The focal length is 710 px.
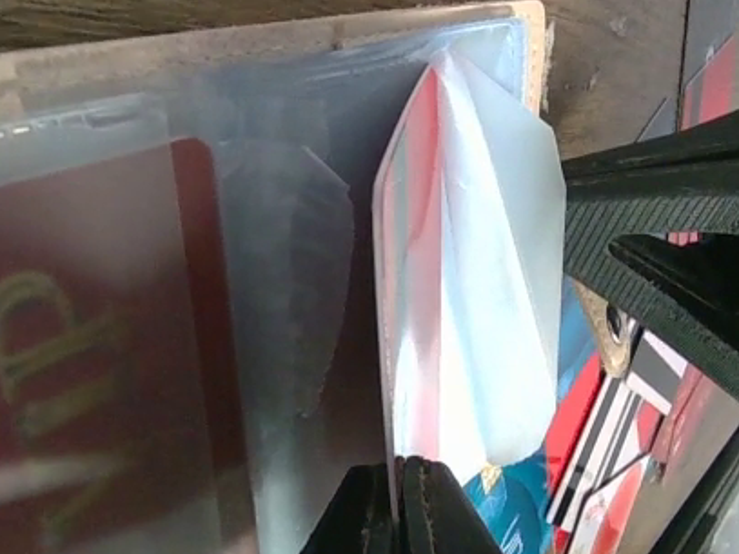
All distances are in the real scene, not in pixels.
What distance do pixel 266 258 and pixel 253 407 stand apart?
0.022 metres

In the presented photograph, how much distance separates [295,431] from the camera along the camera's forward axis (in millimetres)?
111

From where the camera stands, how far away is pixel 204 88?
81mm

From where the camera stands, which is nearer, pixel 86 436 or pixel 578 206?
pixel 86 436

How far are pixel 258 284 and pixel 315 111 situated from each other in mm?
24

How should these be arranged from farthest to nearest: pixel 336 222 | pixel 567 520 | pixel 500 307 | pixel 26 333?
pixel 567 520
pixel 500 307
pixel 336 222
pixel 26 333

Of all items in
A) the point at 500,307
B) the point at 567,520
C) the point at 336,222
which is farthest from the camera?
the point at 567,520

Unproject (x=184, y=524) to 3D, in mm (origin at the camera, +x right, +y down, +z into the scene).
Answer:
(-25, 33, 98)

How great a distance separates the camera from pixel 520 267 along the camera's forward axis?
122 mm

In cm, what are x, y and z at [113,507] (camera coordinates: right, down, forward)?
(-3.1, 2.8, 8.8)

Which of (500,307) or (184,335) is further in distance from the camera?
(500,307)

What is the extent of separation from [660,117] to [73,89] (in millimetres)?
186

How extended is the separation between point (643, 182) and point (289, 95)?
7.6 cm

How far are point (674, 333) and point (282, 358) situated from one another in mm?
92

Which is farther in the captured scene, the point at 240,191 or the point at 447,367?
the point at 447,367

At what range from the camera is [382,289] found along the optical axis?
0.371ft

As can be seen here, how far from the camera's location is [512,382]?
135 millimetres

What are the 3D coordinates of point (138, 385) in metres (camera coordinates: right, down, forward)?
(-0.027, 0.013, 0.085)

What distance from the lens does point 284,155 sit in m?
0.093

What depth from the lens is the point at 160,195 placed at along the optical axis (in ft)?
0.262

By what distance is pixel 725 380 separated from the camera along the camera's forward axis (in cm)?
15.6

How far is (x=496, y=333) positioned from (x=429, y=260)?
0.066 feet

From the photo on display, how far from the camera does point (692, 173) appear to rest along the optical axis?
134 millimetres
